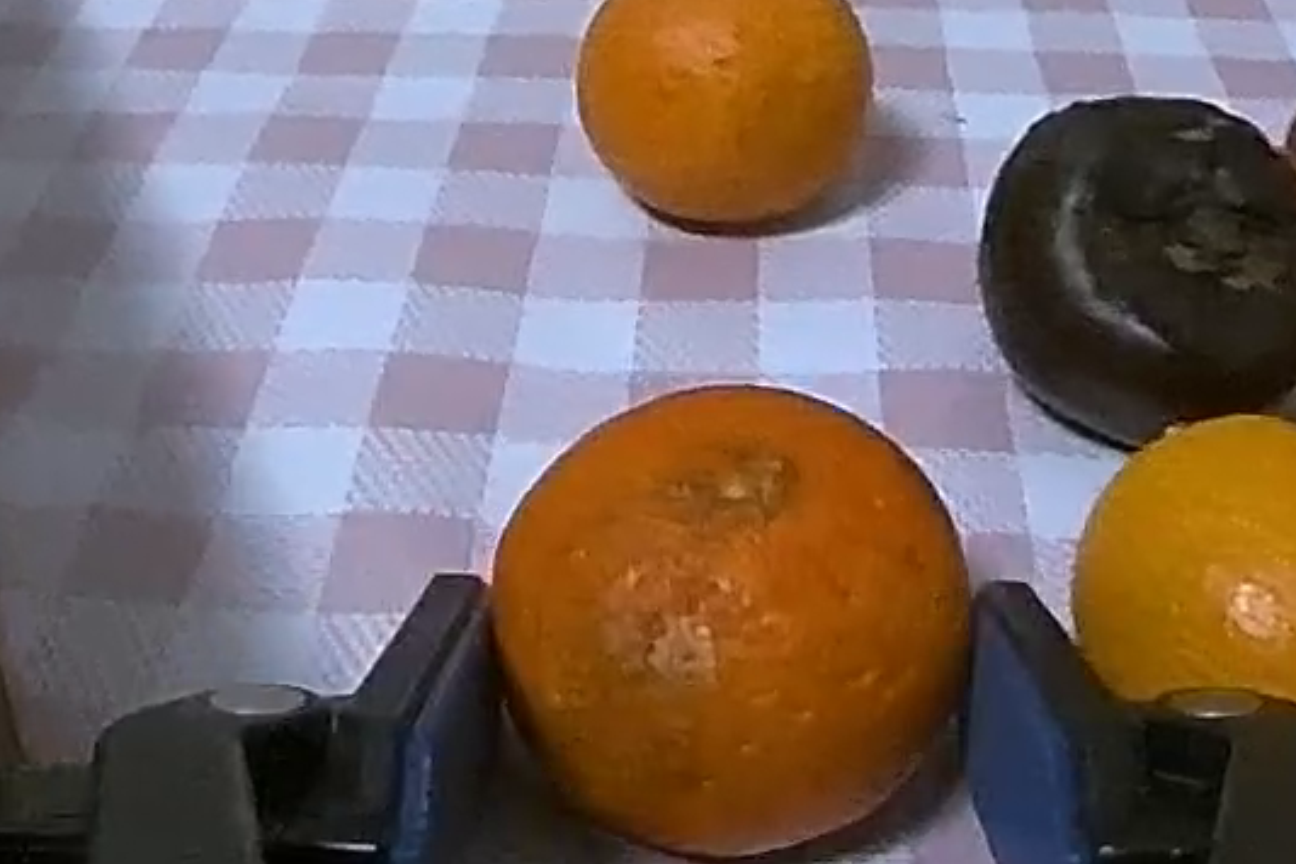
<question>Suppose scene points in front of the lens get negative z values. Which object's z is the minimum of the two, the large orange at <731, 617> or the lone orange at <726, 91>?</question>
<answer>the lone orange</answer>
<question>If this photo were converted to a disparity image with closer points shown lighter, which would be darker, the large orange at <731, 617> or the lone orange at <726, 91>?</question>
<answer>the lone orange</answer>
